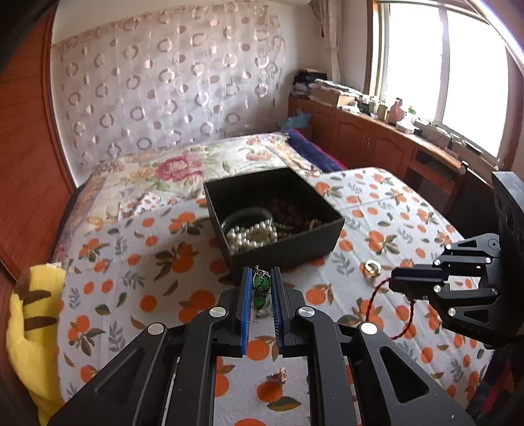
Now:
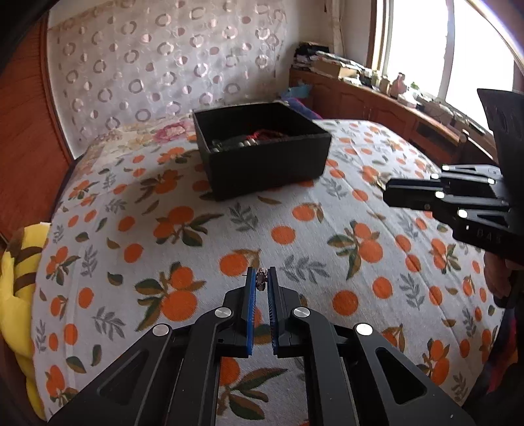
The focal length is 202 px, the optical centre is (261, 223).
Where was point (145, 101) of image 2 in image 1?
[146, 129]
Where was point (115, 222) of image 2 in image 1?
[136, 300]
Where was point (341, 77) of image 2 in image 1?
[339, 105]
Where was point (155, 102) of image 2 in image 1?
[156, 130]
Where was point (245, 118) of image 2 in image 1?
[256, 187]
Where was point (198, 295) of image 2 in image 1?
[230, 377]
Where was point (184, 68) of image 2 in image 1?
[185, 97]
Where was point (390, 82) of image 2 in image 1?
[387, 108]
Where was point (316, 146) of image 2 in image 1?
[329, 232]
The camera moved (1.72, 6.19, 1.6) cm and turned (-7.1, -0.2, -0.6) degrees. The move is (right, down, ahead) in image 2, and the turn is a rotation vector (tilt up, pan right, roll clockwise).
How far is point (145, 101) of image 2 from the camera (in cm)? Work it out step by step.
Match in image 1: (146, 129)
Lens distortion: too large to triangulate
Depth: about 141.2 cm
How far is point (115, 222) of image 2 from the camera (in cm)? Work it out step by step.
Match in image 1: (136, 300)
Lens distortion: too large to triangulate
Depth: about 17.5 cm
